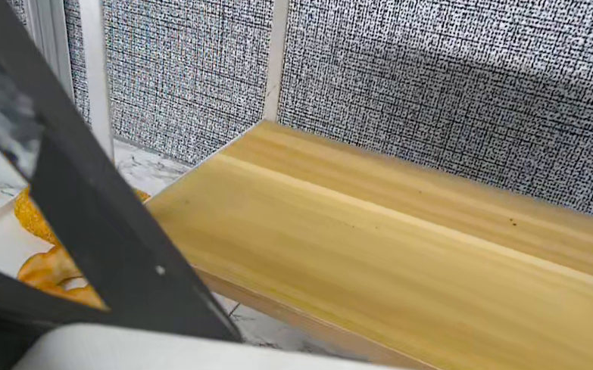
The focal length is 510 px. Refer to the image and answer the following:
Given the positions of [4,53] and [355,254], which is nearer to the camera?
[4,53]

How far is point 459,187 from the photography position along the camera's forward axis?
1.240ft

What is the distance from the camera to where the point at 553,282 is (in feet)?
0.971

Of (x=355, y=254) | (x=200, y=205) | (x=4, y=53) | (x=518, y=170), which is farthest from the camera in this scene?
(x=518, y=170)

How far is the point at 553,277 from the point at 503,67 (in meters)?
0.316

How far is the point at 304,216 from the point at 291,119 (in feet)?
1.257

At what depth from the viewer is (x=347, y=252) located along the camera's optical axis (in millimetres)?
296

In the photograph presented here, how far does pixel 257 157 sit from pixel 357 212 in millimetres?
92

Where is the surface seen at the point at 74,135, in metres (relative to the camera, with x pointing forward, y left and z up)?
(0.069, 0.030, 0.006)

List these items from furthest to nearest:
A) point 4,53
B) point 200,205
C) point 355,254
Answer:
1. point 200,205
2. point 355,254
3. point 4,53

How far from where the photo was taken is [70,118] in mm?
70

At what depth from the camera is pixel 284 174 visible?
36.5 centimetres

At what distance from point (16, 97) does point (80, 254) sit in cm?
2.1

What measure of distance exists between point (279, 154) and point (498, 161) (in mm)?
308

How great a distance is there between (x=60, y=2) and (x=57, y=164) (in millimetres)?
832

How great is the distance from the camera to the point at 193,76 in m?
0.725

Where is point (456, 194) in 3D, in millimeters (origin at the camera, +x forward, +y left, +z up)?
(370, -109, -8)

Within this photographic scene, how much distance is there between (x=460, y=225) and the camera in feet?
1.104

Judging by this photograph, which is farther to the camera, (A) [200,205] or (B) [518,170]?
(B) [518,170]

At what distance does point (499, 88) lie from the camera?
1.882ft

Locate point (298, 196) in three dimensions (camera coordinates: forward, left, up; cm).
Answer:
(34.2, 0.1, -0.9)

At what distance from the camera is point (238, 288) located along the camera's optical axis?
10.04 inches
